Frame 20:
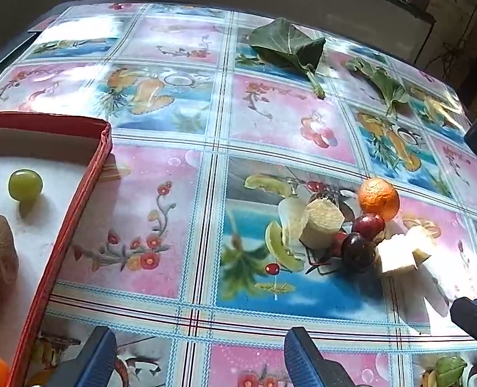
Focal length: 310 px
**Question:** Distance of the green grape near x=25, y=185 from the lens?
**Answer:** About 177 mm.

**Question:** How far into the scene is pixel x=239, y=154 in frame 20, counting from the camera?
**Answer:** About 259 mm.

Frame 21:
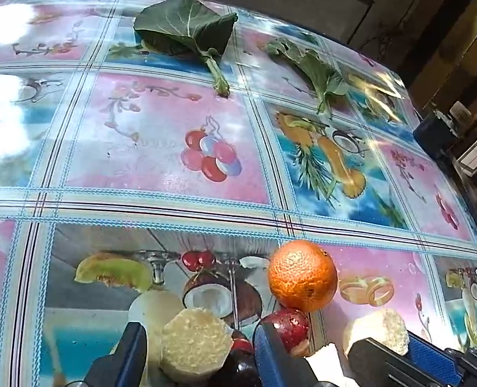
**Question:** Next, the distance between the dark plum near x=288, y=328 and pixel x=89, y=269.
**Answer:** About 95 mm.

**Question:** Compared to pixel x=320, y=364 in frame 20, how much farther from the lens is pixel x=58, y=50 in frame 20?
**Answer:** About 267 mm.

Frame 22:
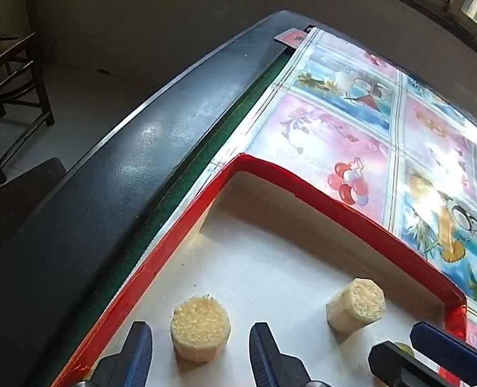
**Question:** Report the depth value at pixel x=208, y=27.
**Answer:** About 1182 mm.

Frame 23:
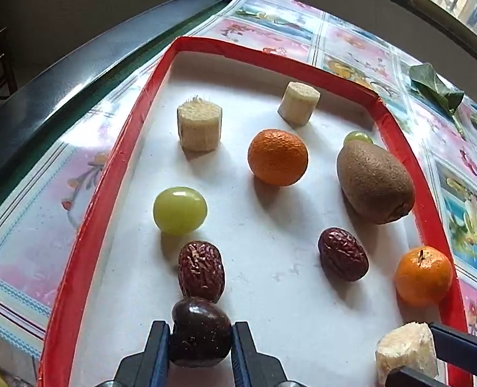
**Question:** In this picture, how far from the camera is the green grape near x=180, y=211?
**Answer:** About 143 mm.

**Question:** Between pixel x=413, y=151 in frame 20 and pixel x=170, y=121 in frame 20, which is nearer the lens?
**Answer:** Pixel x=170, y=121 in frame 20.

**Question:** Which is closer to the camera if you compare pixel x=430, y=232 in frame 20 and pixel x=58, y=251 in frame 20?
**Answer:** Pixel x=58, y=251 in frame 20.

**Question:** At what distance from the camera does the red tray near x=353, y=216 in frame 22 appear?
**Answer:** About 193 mm.

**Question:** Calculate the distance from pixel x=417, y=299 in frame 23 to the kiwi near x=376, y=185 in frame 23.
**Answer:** About 71 mm.

